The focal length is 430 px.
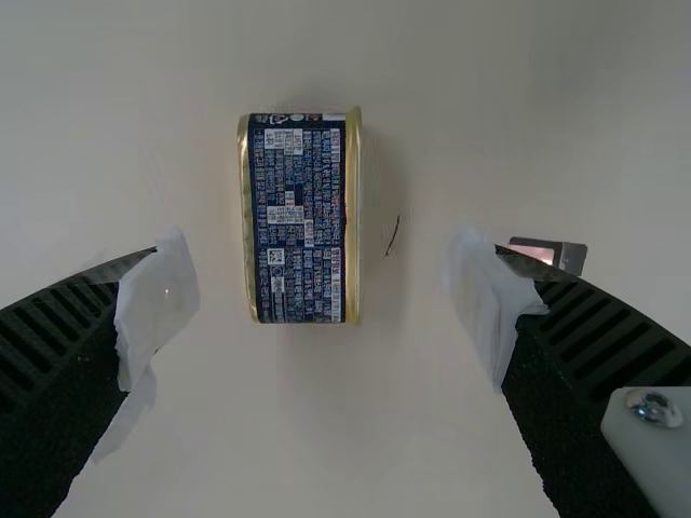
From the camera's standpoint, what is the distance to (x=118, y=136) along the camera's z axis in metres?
0.209

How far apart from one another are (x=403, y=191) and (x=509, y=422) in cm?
17.0

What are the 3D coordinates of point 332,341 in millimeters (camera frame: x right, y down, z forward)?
(-8, 49, 249)

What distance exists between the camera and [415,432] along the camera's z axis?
27.1 centimetres

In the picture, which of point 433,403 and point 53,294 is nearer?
point 53,294

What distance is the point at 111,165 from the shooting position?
21.2 centimetres

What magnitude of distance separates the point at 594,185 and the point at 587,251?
0.040 m

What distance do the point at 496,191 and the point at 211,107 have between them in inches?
6.31

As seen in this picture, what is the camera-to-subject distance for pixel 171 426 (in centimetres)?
24.9

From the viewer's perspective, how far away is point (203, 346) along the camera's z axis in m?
0.240

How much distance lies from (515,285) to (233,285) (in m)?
0.173

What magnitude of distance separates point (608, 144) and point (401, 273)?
14.2cm

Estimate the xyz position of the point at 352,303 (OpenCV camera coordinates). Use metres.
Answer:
(0.003, 0.020, 0.191)

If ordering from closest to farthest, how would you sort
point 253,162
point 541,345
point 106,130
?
point 541,345 < point 253,162 < point 106,130

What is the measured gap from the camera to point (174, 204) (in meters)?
0.220

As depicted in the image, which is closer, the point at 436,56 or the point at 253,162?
the point at 253,162

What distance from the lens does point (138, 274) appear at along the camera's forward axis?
0.313 feet

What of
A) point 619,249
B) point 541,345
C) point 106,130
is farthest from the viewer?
point 619,249

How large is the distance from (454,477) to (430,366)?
0.283ft

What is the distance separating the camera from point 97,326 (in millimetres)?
82

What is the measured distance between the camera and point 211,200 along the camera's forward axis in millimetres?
222

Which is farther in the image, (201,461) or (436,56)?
(201,461)

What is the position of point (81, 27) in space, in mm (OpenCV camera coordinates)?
(-124, -108, 196)
